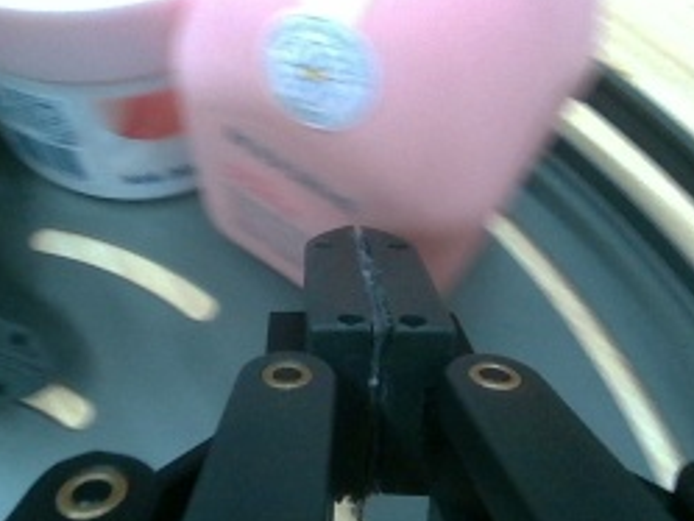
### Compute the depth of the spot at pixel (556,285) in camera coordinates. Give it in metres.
Approximately 0.174 metres

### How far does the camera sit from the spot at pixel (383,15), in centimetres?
Approximately 9.9 centimetres

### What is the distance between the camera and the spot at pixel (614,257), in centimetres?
Approximately 17.9 centimetres

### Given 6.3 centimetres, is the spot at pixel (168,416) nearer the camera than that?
No

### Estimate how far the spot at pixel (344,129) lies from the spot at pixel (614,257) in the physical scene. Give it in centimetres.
Approximately 10.7 centimetres

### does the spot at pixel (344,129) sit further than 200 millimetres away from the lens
No

